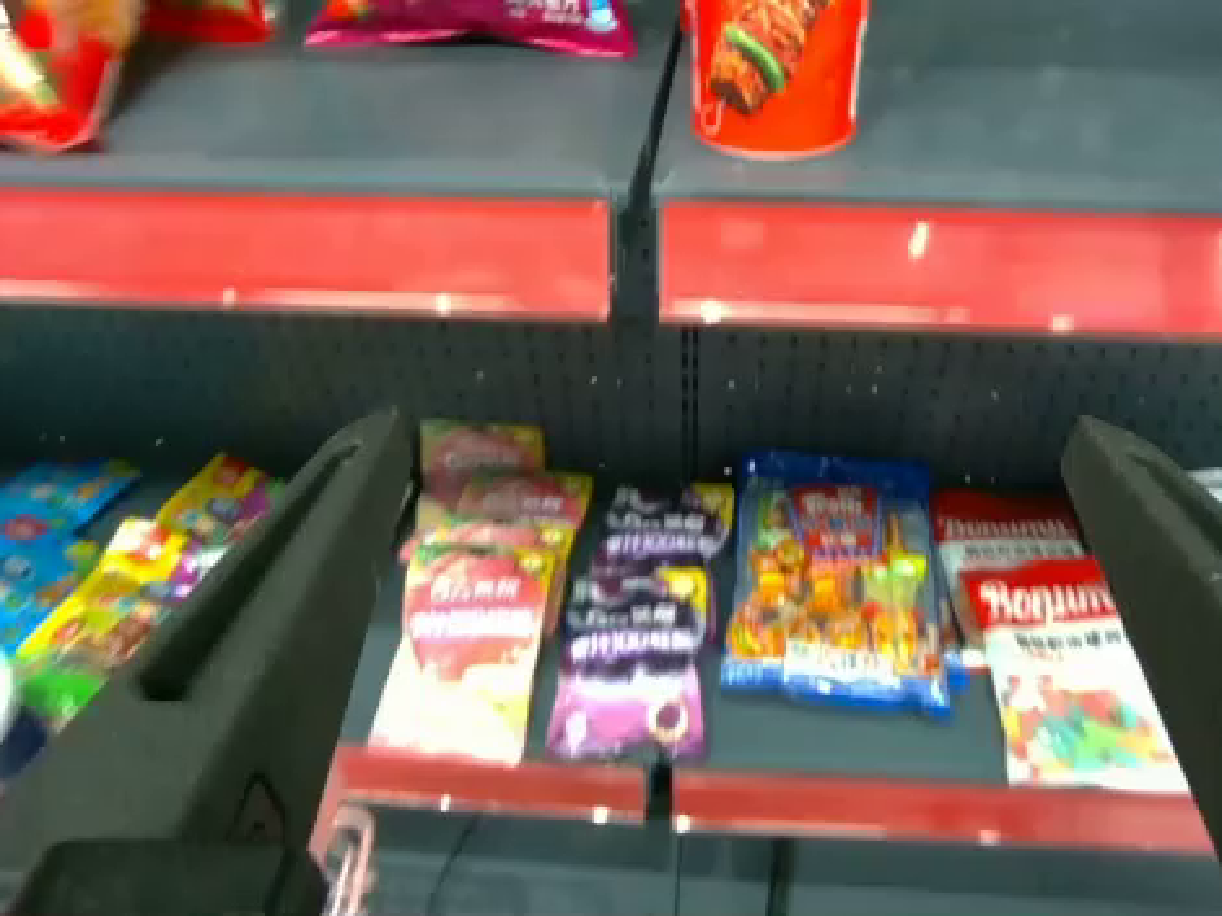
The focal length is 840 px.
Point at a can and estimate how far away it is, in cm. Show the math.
Location: (774, 48)
Opposite edges: (694, 79), (857, 79)
Size in the image = 857 - 694 = 163 px
Actual size ≈ 6.1 cm
Distance from the camera = focal length × actual size / size in the image = 840 × 6.1 / 163 = 31.4 cm
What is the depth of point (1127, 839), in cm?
57.2
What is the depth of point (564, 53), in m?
0.415
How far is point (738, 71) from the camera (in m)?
0.299
